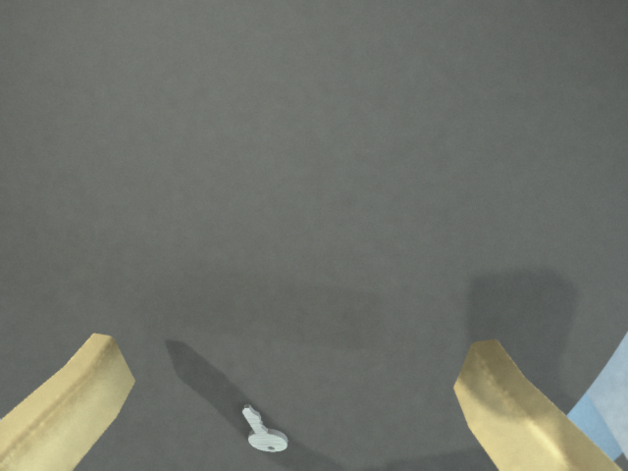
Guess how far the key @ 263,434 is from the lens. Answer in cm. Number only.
12.6
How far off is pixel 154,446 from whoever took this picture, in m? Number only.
0.149
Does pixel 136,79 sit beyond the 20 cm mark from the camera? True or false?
False.
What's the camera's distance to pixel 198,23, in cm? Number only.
6.6
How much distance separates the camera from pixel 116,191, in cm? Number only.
8.5
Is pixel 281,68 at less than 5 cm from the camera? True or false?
False.
